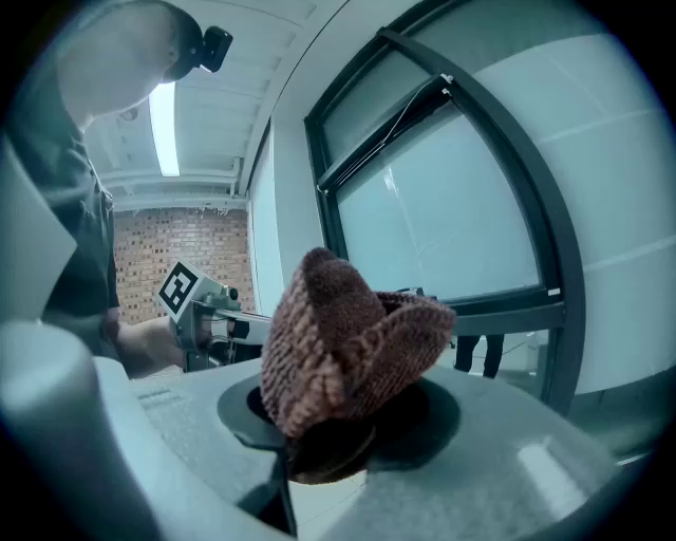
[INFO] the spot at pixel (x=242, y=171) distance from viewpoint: 65.2 inches
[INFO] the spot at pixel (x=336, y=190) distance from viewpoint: 37.8 inches
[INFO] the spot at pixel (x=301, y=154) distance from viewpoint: 39.7 inches
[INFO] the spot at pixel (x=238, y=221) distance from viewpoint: 76.5 inches
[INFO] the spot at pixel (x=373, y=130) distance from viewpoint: 22.7 inches
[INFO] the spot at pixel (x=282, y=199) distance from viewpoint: 33.9 inches
